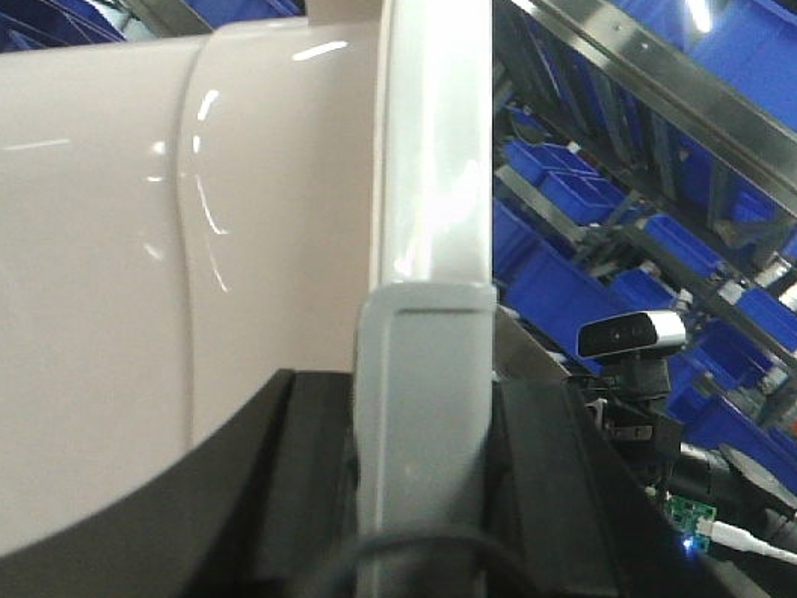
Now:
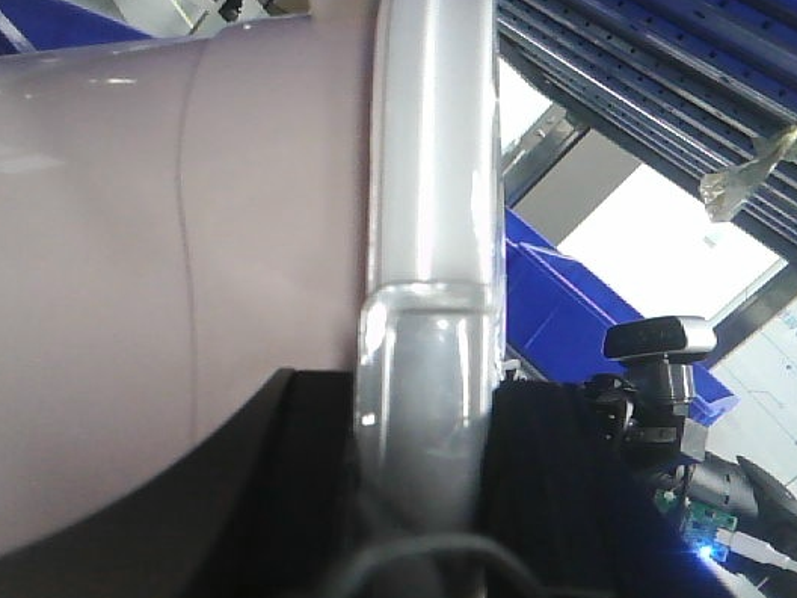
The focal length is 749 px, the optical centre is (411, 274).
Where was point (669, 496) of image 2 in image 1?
[650, 491]
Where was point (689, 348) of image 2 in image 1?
[660, 342]
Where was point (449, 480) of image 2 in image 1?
moved
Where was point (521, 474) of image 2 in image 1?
on the gripper
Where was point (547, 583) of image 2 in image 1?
on the gripper
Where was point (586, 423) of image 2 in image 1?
on the gripper
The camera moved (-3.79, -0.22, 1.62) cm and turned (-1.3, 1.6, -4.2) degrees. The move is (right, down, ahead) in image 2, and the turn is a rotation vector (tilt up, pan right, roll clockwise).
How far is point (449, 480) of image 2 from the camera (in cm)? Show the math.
Match in image 1: it moved, so can't triangulate
Depth: about 9.7 cm
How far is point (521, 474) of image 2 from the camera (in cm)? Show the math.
Match in image 1: it moves with the camera, so can't triangulate
Depth: about 8.8 cm
